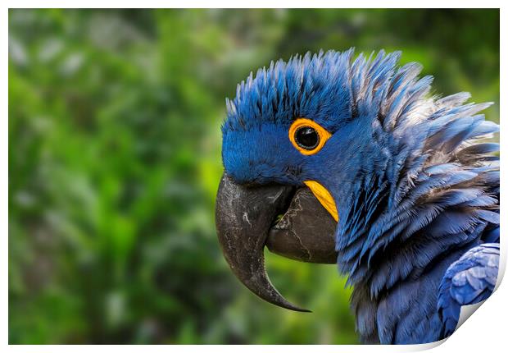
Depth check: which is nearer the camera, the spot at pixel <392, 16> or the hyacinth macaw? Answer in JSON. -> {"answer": "hyacinth macaw"}
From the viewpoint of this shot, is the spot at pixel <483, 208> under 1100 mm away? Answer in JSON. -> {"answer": true}
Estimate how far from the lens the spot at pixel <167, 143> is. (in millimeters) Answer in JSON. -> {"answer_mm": 729}
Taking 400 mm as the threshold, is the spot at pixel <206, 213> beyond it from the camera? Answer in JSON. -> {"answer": true}
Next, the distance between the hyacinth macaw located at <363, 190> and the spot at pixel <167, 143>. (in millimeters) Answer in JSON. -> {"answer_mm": 255}
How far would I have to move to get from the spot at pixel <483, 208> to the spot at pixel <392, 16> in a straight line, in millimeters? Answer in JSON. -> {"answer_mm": 191}
